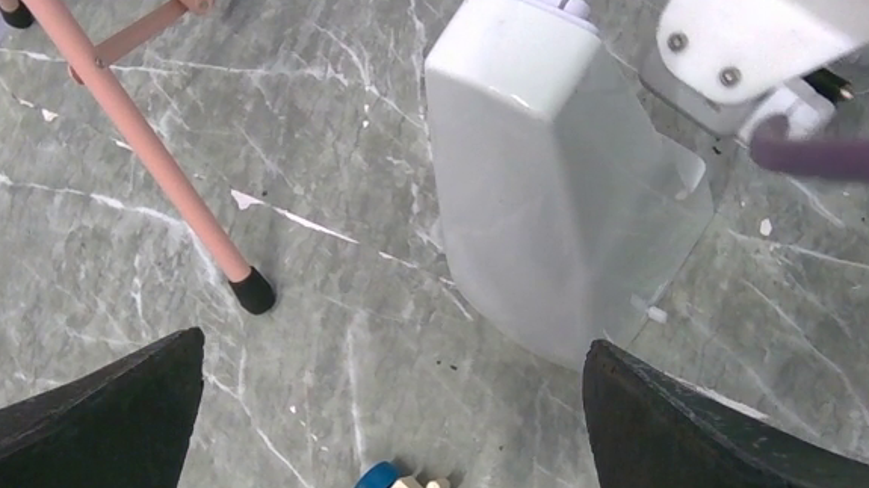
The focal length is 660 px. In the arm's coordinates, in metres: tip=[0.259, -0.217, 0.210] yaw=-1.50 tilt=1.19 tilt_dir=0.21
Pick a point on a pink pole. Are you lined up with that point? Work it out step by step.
Pink pole: at (58, 21)
Spot straight below the gripper: (531, 411)
Offset right in the picture ~ -0.171 m
Offset up in the picture ~ 0.153 m
Picture right, in the arm's axes = (cos(yaw), sin(yaw)) = (cos(-1.50), sin(-1.50)) = (0.071, -0.997)
Picture up, in the arm's axes = (-sin(yaw), cos(yaw)) = (0.997, 0.071)
Move = offset right * picture right + offset up * picture up = -0.171 * (0.071, -0.997) + 0.153 * (0.997, 0.071) = (0.140, 0.181) m
New position = tip + move = (0.259, -0.217) + (0.140, 0.181) = (0.399, -0.036) m
Distance to move = sqrt(0.140**2 + 0.181**2) = 0.229 m
Lined up (within 0.02 m)? 0.229 >= 0.02, so no
